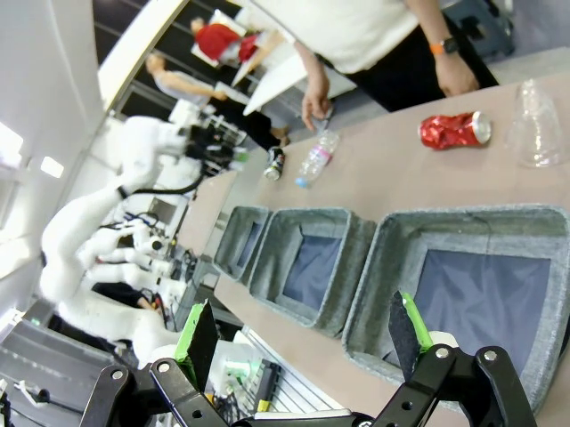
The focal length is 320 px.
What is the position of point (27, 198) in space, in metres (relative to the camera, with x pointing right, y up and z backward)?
(-3.290, 0.289, -3.267)

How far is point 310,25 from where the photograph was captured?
65.5cm

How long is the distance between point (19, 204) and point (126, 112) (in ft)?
12.141

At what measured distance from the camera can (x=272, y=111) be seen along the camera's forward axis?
448.6 centimetres

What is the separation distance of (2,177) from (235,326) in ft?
8.844

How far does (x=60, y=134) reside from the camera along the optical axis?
3.638 metres

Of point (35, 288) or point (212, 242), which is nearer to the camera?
point (212, 242)

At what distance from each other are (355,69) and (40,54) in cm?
280.1

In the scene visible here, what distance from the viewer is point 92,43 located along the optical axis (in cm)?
300.1

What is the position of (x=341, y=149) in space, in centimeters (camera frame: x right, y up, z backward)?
(15.4, 18.6, -82.5)

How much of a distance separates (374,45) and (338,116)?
2.408 metres

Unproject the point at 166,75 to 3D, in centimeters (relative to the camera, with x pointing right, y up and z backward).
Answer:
(-127.5, 160.3, -316.8)

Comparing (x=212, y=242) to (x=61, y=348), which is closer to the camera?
(x=212, y=242)

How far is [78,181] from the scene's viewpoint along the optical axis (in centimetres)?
551.3

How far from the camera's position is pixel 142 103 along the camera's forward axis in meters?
6.241

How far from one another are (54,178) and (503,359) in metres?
5.545

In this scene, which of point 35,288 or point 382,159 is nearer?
point 382,159

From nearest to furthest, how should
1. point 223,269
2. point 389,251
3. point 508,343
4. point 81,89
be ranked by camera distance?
point 508,343 < point 389,251 < point 223,269 < point 81,89

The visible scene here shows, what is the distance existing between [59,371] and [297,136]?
173.09 inches

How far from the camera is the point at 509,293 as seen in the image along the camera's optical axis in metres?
0.321

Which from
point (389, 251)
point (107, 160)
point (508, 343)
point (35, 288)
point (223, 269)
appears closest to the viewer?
point (508, 343)

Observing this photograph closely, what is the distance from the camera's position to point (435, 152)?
1.759ft

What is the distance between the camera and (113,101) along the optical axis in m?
5.768
